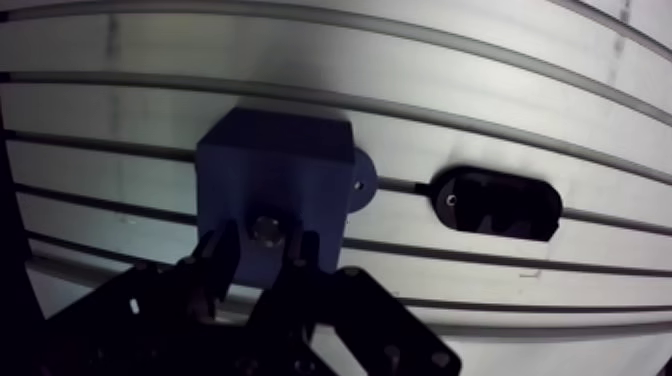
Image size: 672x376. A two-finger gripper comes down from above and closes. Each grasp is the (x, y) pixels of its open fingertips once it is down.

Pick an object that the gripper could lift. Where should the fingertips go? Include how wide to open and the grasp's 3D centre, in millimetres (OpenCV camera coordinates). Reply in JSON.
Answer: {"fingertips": [[503, 246], [527, 154]], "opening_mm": 73, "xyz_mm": [128, 3, 247]}

